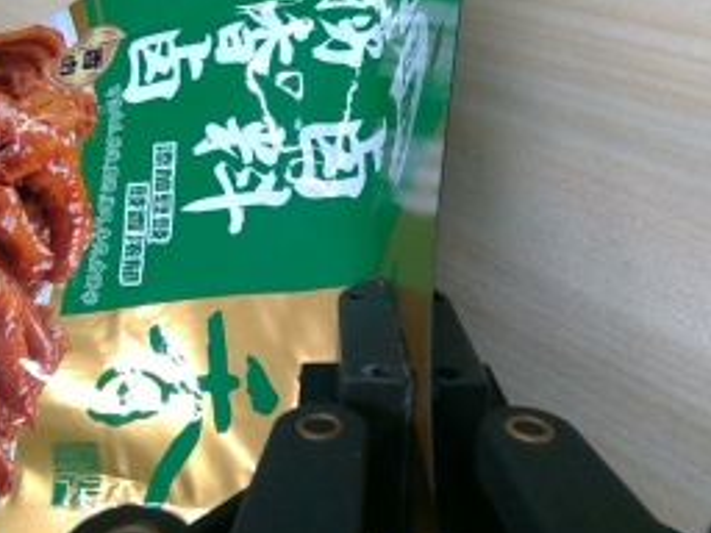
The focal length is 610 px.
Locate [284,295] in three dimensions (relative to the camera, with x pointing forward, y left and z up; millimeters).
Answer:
(130, 15, -6)

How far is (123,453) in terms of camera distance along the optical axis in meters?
0.129

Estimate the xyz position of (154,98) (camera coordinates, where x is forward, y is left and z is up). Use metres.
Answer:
(0.155, 0.052, 0.044)

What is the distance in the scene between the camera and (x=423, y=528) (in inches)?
3.01

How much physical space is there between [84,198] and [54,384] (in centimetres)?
4.7

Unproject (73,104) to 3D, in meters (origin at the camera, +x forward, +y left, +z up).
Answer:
(0.163, 0.078, 0.045)

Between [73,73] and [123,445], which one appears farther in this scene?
[73,73]

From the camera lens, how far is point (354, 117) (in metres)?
0.141

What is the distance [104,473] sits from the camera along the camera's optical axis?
0.129m

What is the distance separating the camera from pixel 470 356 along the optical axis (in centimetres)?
8.5

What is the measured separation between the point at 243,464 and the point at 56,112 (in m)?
0.111

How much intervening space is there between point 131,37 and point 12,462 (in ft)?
0.377

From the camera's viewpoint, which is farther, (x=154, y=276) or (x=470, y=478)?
(x=154, y=276)

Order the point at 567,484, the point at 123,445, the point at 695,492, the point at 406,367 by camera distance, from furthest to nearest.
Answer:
the point at 123,445 > the point at 695,492 > the point at 406,367 > the point at 567,484

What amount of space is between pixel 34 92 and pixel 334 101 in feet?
0.298

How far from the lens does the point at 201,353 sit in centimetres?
13.0

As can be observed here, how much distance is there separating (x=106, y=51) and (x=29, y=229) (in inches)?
2.15

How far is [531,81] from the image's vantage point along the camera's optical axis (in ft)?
0.467

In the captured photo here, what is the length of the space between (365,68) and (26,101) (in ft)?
0.324

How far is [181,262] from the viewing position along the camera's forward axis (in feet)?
0.450

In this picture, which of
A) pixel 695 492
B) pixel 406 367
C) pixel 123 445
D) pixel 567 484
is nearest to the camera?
pixel 567 484

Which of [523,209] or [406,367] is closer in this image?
[406,367]

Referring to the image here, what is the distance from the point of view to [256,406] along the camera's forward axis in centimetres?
12.5
